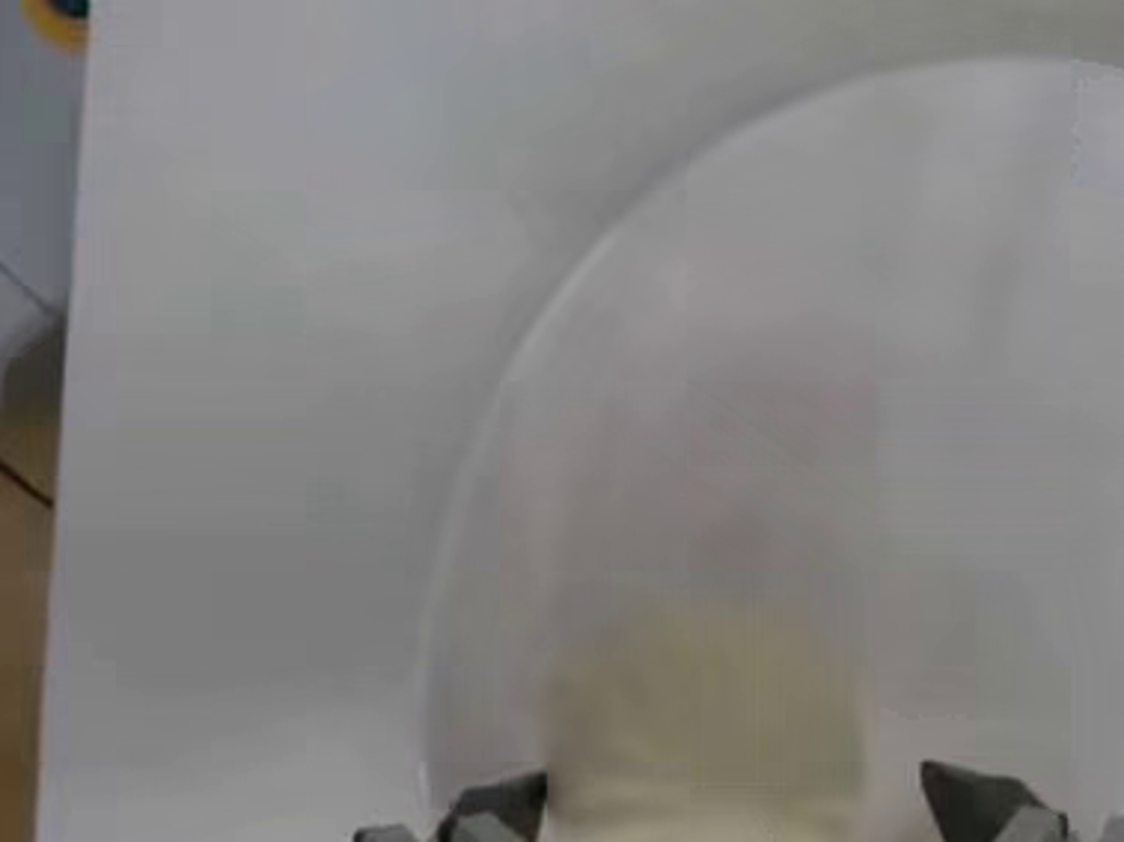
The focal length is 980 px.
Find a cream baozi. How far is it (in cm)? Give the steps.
Pixel: (706, 700)
Endpoints: (545, 743), (863, 743)
Size in the image = 863 - 545 = 318 px
True size ≈ 8.3 cm
Depth = focal length × true size / size in the image = 980 × 8.3 / 318 = 25.6 cm
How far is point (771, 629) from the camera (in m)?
0.25
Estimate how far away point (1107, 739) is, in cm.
27.3
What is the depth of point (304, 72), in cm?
22.9
